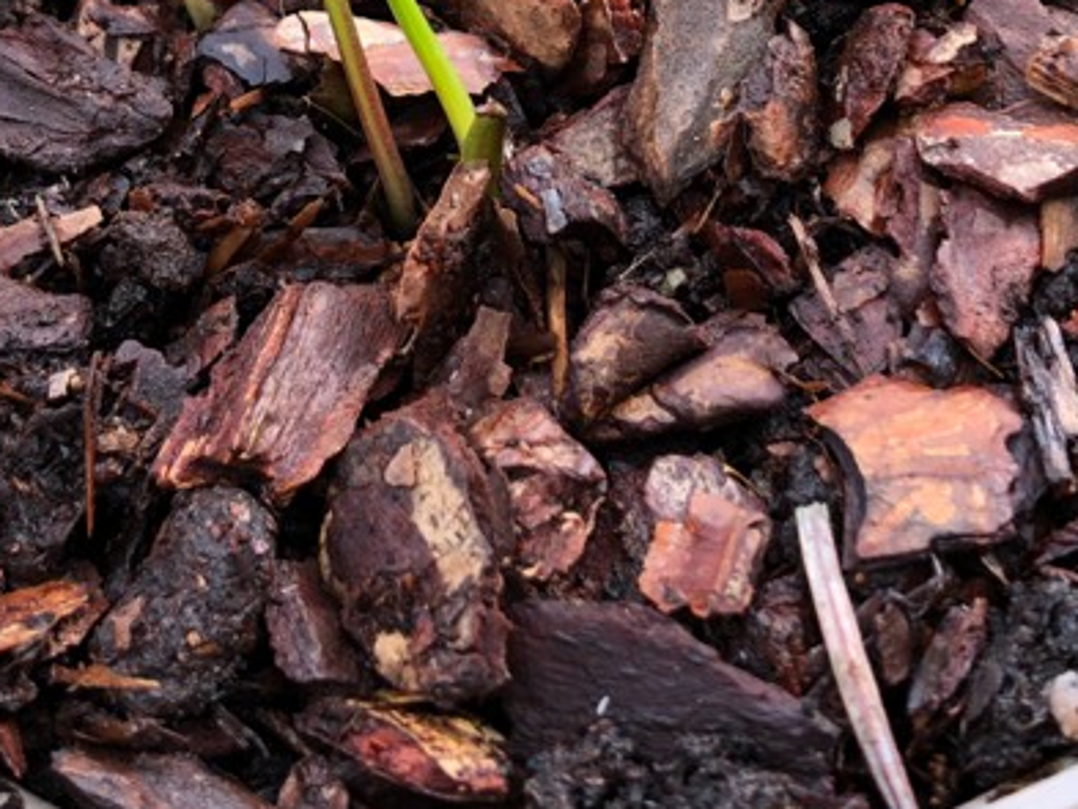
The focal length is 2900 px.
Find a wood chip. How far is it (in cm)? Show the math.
Location: (928, 462)
Opposite edges: (807, 409), (1021, 505)
Apparent span = √((1021 − 807)² + (505 − 409)²) = 235 px
Real span ≈ 2.6 cm
Depth = focal length × real span / apparent span = 2900 × 2.6 / 235 = 32.1 cm
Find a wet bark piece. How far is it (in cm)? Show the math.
Location: (648, 686)
Opposite edges: (511, 651), (837, 739)
Apparent span = √((837 − 511)² + (739 − 651)²) = 338 px
Real span ≈ 3.6 cm
Depth = focal length × real span / apparent span = 2900 × 3.6 / 338 = 30.9 cm
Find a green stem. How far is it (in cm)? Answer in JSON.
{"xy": [349, 50], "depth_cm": 32.7}
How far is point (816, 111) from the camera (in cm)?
34.5
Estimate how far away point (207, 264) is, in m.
0.342
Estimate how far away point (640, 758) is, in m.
0.305
